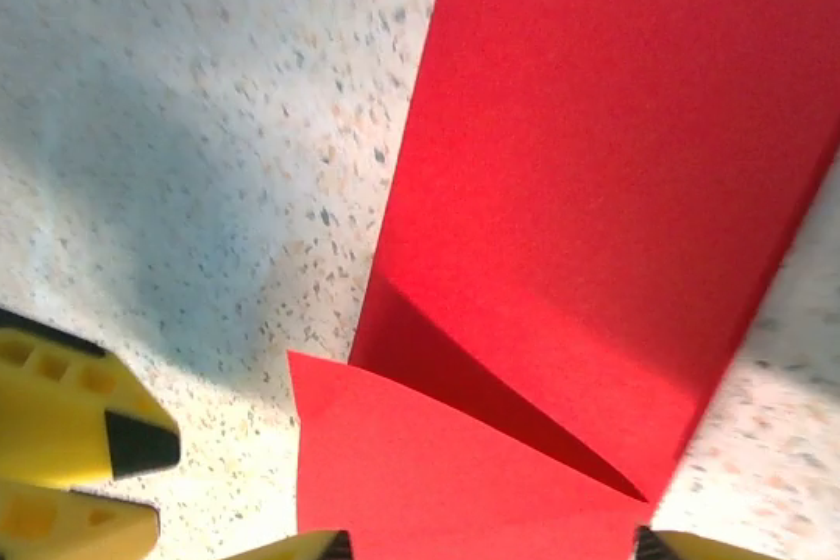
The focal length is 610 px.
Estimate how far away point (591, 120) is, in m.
0.133
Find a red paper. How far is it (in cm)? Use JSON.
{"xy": [628, 120], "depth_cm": 12.9}
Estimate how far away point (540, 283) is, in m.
0.146
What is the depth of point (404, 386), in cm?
17.2
